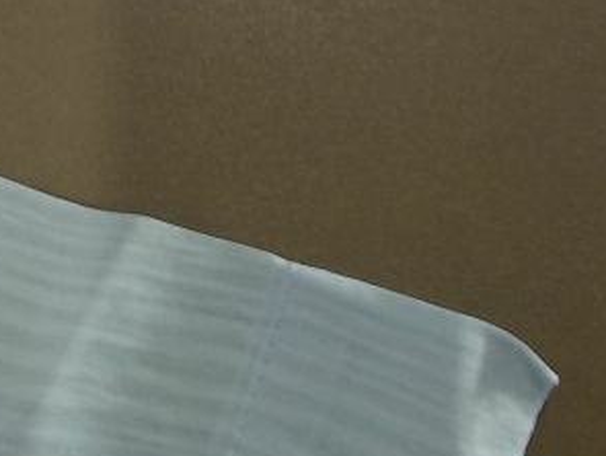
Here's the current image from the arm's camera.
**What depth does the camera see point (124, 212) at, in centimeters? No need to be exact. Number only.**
17

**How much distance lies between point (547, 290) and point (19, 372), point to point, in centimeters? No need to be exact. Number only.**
9

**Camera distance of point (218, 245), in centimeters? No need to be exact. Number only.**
16

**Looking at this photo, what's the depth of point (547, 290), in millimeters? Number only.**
167

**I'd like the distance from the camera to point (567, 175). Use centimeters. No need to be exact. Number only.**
17

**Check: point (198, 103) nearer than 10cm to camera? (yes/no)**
no

